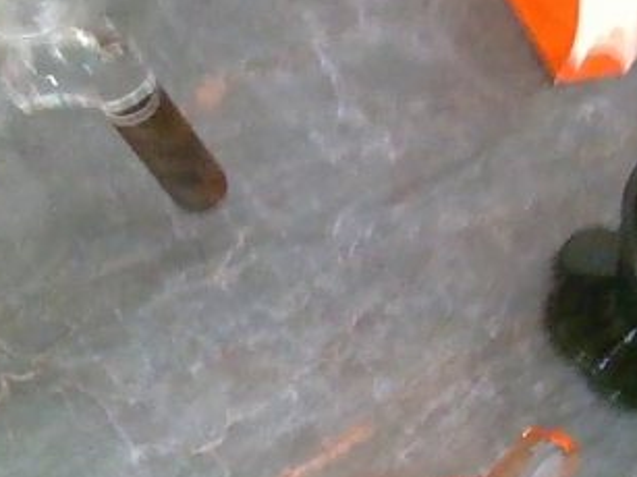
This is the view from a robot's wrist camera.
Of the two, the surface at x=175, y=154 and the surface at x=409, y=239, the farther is the surface at x=409, y=239.
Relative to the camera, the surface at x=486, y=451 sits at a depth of 335 mm.
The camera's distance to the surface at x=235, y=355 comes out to 332 mm.
